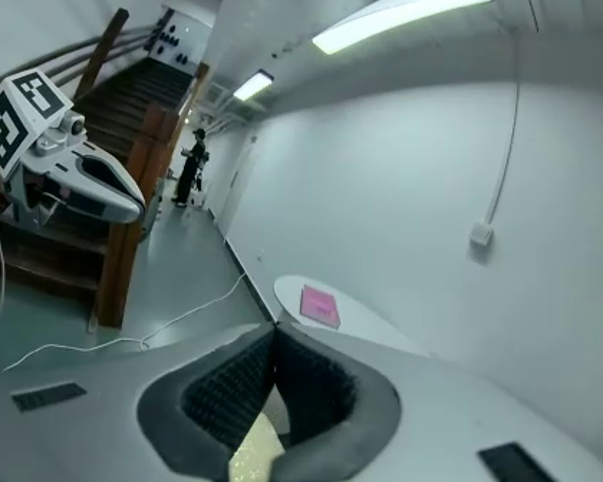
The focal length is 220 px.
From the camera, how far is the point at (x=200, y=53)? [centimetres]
Approximately 434.4 centimetres.
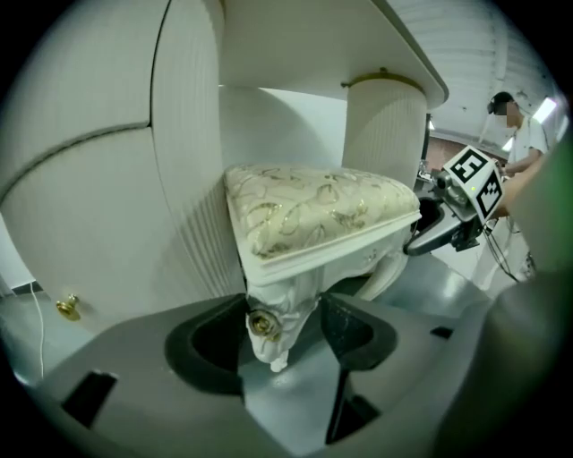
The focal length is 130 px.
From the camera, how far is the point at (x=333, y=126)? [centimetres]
Approximately 62.9 centimetres.
